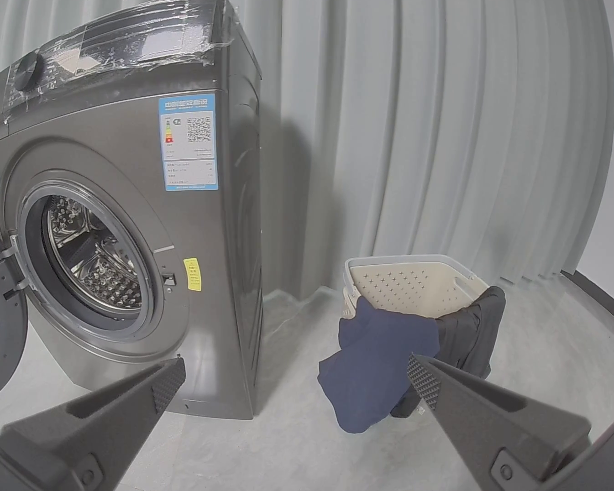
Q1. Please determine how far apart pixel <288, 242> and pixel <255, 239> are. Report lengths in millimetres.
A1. ~379 mm.

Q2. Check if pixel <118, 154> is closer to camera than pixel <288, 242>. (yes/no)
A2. Yes.

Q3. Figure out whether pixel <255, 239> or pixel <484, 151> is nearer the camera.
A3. Pixel <255, 239>.

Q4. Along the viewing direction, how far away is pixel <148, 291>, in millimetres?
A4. ~324 mm.

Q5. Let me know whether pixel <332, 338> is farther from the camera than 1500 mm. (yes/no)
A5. No.

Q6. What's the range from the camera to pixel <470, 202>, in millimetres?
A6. ~937 mm.

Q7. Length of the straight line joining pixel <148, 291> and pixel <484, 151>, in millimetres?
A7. ~1221 mm.

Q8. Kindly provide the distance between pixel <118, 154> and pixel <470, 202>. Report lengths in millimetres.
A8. ~1198 mm.

